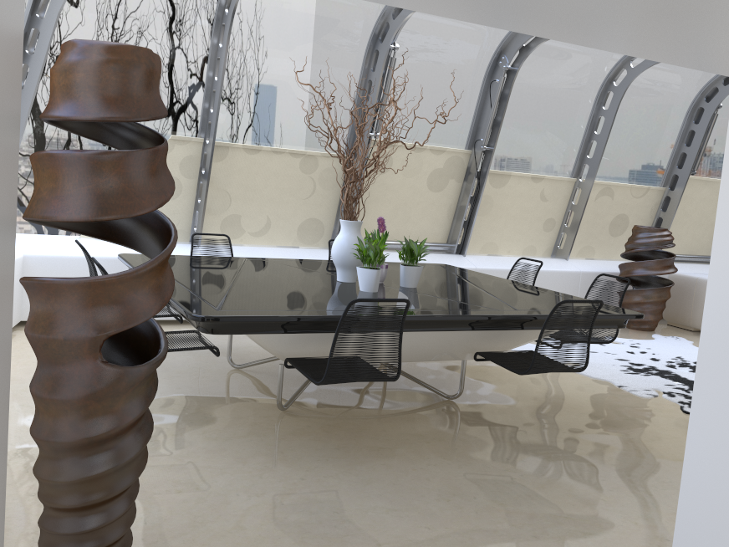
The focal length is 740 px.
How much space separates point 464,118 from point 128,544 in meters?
6.39

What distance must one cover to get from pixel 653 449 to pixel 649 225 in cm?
600

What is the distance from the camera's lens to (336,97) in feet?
24.2

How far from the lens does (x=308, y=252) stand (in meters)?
7.61

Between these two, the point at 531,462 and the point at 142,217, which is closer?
the point at 142,217

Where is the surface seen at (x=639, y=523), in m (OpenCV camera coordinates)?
(1.28, 1.16, 3.47)

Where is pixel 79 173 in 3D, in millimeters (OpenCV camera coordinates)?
(-867, -304, 2241)

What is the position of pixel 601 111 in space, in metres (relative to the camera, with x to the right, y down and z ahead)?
(2.80, -1.91, 8.73)

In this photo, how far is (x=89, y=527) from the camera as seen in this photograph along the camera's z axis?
244 centimetres

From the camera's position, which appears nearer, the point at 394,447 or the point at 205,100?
the point at 394,447

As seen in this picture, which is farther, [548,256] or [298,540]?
[548,256]

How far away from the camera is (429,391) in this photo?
539 cm

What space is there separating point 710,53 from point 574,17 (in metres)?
1.78

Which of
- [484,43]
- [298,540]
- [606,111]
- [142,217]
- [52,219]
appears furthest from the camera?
[606,111]

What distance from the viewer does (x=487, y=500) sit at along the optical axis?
3585 mm

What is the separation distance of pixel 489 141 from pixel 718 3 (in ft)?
10.6

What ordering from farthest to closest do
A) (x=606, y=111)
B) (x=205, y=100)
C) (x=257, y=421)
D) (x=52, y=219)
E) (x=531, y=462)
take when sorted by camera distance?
(x=606, y=111) > (x=205, y=100) > (x=257, y=421) > (x=531, y=462) > (x=52, y=219)

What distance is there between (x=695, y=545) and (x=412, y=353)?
2.48 m

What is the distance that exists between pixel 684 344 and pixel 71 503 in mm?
7253

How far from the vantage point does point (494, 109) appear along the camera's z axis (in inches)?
310

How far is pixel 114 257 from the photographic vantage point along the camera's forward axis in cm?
655

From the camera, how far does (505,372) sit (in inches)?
243

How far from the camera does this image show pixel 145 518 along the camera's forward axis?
310cm
